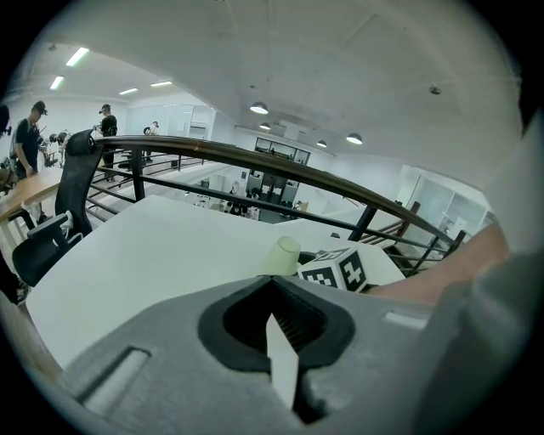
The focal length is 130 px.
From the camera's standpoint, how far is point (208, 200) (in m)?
4.917

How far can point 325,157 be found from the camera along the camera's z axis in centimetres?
612.8

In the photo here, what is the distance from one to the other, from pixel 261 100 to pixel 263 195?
4.982m

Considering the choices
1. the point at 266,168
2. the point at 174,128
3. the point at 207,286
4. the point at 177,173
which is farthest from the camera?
the point at 174,128

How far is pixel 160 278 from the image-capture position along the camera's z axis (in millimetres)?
205

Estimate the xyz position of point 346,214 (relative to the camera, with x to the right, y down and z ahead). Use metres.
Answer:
(1.484, -0.015, 2.350)

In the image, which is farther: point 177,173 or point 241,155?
point 177,173

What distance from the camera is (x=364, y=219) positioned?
67.5cm

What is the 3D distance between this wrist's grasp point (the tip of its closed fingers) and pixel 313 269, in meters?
0.089

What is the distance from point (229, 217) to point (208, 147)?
32.5 centimetres

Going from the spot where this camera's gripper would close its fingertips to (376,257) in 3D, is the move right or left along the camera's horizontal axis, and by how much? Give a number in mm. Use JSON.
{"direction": "right", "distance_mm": 485}

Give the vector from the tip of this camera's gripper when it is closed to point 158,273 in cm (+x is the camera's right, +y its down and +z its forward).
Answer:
(-25.4, 7.4, 10.0)

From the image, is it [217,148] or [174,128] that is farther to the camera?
[174,128]

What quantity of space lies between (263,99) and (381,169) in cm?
512.7

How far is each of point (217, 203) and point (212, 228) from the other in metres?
5.091

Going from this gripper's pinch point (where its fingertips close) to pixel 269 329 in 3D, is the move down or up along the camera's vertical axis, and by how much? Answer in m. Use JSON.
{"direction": "down", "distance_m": 0.156}

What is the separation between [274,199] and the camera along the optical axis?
7813 mm

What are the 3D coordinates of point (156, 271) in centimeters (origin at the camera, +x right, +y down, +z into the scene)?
(-25.3, 12.4, 21.3)

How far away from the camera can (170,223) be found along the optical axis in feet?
1.157

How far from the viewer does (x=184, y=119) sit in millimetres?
3293

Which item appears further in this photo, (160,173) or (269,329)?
(160,173)

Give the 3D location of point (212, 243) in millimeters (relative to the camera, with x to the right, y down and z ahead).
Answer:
(-170, 80, 340)

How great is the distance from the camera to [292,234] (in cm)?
49.3

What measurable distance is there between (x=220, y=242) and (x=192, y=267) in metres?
0.110

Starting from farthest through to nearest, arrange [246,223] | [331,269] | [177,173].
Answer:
[177,173], [246,223], [331,269]

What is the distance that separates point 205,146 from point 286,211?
1.624 ft

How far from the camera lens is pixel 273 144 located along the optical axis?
19.986ft
